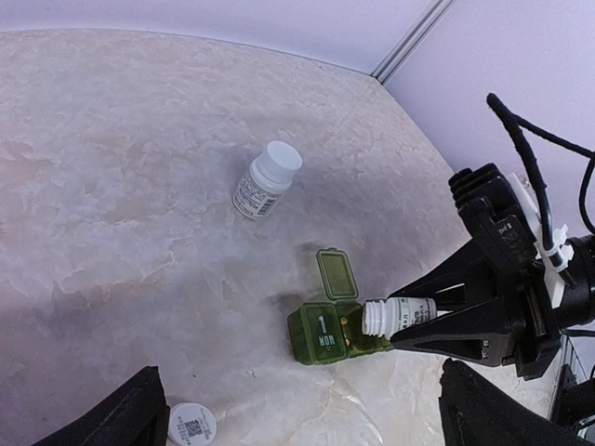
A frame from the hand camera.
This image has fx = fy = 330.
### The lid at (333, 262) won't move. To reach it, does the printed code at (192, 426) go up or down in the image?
up

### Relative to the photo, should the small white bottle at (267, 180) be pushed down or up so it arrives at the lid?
down

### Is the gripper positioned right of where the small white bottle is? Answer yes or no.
yes

